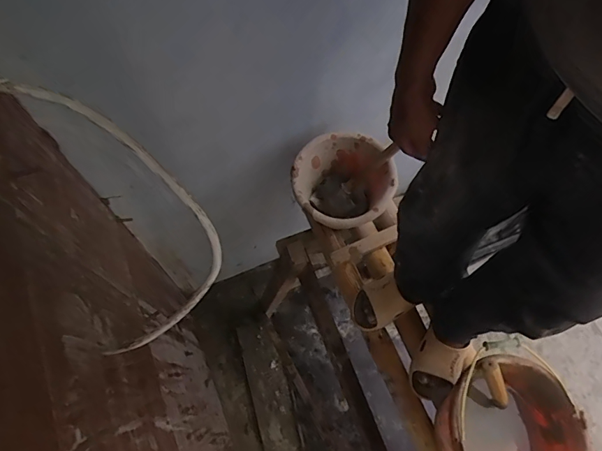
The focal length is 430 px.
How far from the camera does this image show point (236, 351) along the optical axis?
6.142 feet

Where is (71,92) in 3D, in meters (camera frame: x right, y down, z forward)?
(-0.384, -0.223, 0.719)

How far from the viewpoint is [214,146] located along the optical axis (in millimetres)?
1014

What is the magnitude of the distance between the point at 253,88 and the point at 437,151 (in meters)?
0.485

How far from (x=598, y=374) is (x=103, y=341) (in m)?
2.075

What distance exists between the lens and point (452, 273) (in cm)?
92.7

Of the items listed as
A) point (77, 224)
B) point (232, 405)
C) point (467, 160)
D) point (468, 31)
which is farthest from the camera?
point (232, 405)

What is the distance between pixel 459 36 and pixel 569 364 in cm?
193.2

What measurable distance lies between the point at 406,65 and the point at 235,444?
1.666 meters

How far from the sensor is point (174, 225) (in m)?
1.269

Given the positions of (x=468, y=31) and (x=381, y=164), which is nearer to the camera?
(x=468, y=31)

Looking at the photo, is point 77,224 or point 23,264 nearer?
point 23,264

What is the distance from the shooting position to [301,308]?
1.948 meters

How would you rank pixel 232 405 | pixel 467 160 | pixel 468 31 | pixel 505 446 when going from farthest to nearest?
pixel 232 405, pixel 505 446, pixel 467 160, pixel 468 31

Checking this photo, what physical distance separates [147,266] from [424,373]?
904 mm

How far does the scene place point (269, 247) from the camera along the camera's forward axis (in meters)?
1.763

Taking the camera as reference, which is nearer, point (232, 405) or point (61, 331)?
point (61, 331)

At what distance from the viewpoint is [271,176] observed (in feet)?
4.140

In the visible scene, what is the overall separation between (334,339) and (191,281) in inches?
27.98

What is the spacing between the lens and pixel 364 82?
1024 millimetres

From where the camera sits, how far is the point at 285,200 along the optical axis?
1.431 m

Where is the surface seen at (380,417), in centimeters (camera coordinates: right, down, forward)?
(33.6, 81.3, 178.9)

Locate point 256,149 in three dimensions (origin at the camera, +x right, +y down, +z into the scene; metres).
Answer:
(-0.114, -0.197, 1.101)
